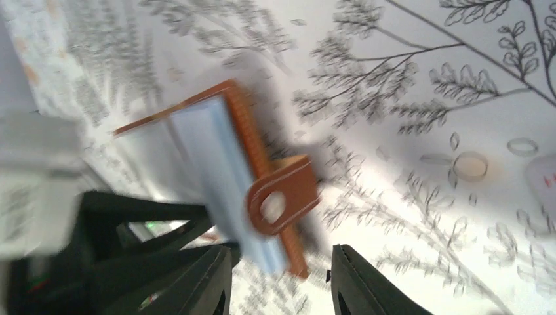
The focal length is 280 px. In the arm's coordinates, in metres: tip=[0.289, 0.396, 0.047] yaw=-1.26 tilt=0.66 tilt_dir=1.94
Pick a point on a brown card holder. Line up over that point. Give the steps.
Brown card holder: at (284, 175)
Spot straight below the gripper: (344, 200)
Gap right in the image ~ -0.017 m
Gap up in the image ~ 0.016 m
Image right, in the arm's axes = (cos(yaw), sin(yaw)) = (cos(-1.26), sin(-1.26)) = (0.306, -0.952)
Image up, in the arm's axes = (-sin(yaw), cos(yaw)) = (0.952, 0.306)
Move = gap right * image right + gap up * image up = -0.017 * (0.306, -0.952) + 0.016 * (0.952, 0.306) = (0.010, 0.021) m
New position = tip + move = (0.289, 0.396) + (0.010, 0.021) = (0.299, 0.417) m
Distance to move = sqrt(0.010**2 + 0.021**2) = 0.023 m
Lined up already (within 0.02 m)? 0.023 >= 0.02, so no
